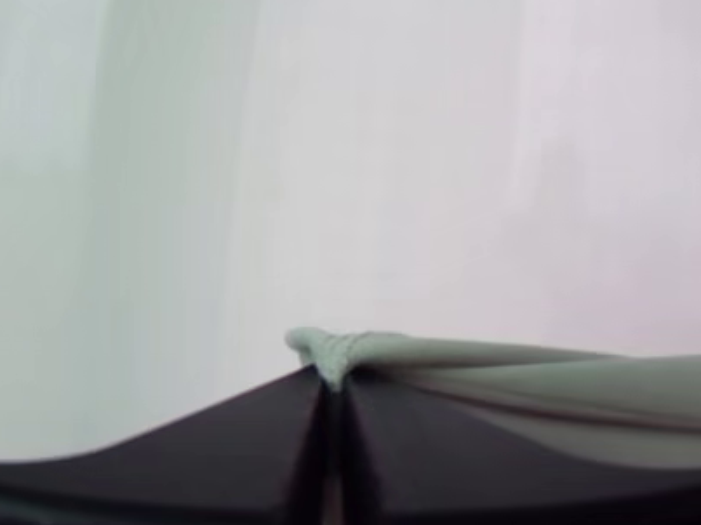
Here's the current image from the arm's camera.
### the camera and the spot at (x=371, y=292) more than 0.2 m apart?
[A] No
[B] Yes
B

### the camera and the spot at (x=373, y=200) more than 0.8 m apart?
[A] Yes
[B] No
B

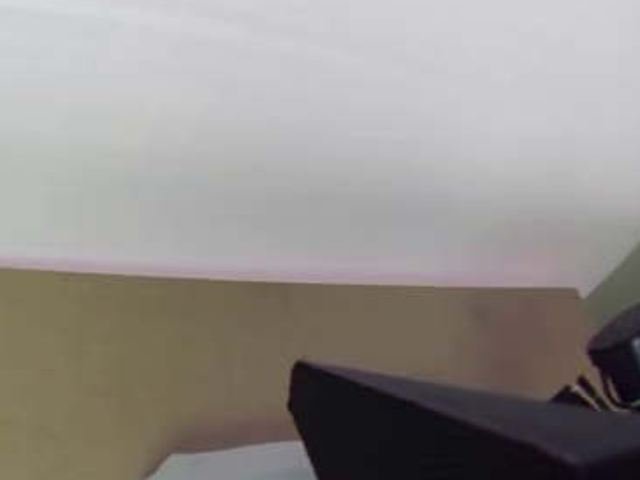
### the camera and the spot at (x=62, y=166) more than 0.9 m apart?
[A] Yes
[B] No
B

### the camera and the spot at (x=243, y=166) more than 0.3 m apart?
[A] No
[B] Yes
B

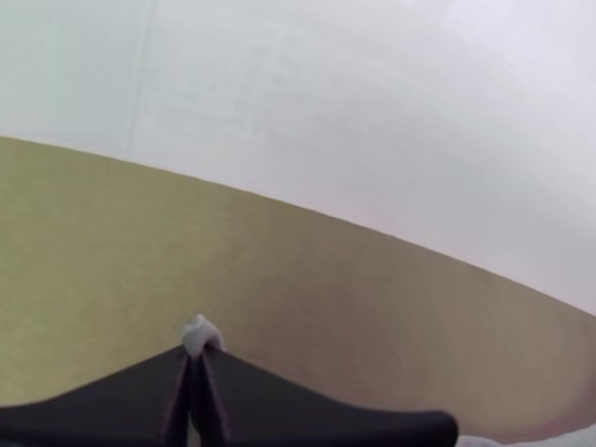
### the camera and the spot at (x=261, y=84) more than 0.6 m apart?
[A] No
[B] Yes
A

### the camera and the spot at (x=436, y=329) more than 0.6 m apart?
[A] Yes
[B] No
B

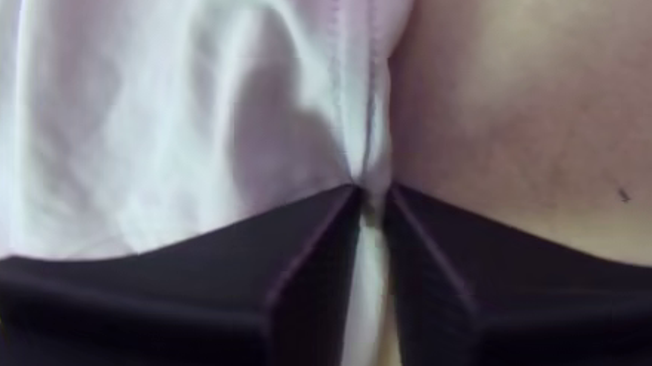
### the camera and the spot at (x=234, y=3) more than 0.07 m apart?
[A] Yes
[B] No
A

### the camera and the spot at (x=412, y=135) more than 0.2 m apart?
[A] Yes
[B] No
B

